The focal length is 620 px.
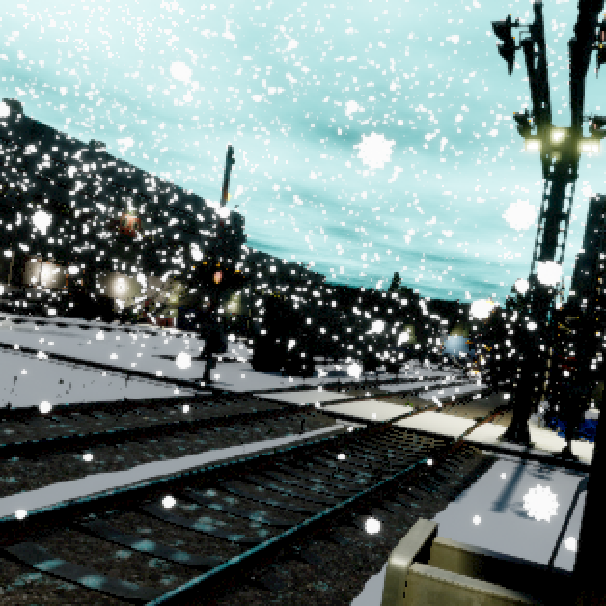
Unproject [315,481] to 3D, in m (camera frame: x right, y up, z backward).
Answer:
(0.25, -2.98, -10.02)

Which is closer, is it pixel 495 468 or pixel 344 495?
pixel 344 495

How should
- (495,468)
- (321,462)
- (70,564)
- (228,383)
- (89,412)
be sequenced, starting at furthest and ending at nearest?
(228,383)
(495,468)
(89,412)
(321,462)
(70,564)

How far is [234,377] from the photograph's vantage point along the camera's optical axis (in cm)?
2352

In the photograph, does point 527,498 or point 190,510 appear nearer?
point 527,498

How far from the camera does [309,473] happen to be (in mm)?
10561

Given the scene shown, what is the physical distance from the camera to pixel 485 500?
419 inches

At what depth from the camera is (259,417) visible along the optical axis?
15.1 meters

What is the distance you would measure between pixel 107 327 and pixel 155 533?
1606 inches

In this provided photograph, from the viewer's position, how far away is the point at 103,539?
6.45 metres

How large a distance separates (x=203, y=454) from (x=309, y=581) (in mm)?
5607

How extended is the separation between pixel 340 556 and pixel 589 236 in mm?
41451

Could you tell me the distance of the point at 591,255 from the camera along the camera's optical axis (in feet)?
138

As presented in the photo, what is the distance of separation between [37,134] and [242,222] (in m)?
31.8

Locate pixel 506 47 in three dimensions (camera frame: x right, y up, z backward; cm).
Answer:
(370, 454, -1105)

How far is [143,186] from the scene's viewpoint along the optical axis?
6466cm

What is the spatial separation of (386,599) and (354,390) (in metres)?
25.0

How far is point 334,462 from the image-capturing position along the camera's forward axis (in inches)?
463

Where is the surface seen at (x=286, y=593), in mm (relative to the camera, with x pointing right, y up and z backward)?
(-132, -2733, -5648)

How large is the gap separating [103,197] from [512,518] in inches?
2200

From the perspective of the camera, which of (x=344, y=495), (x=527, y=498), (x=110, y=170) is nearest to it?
(x=527, y=498)

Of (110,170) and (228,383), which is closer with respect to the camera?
(228,383)

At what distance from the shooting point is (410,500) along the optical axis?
9.63 m
